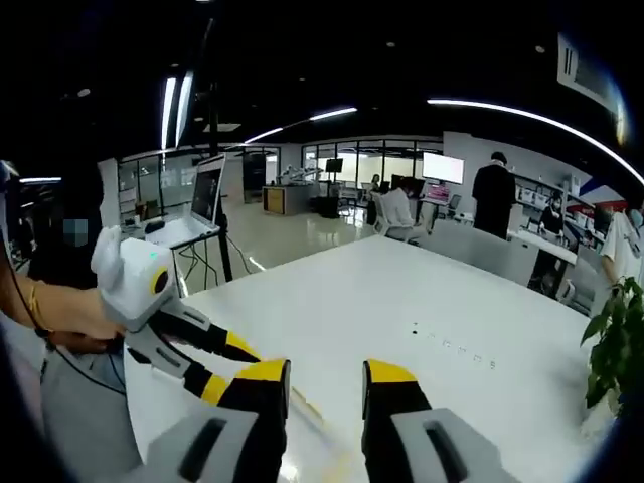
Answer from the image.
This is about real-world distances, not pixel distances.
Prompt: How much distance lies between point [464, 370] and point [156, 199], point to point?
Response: 636.8 cm.

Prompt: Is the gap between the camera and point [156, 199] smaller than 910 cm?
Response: Yep.

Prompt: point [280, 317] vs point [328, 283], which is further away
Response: Point [328, 283].

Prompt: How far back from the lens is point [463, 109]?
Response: 258.7 cm.

